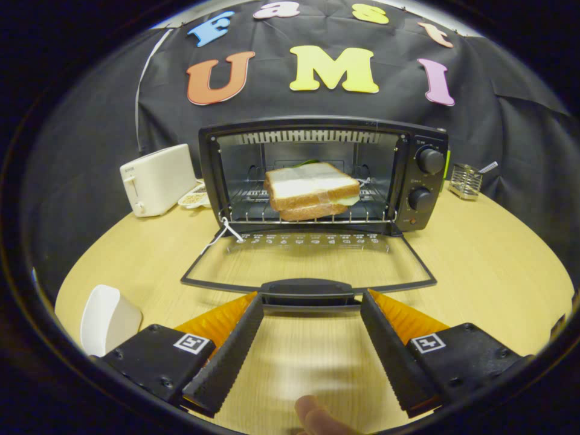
I need to know: is pixel (370,251) over 10 cm from the camera? True or false?

True.

Point to the white toaster.

(157,179)

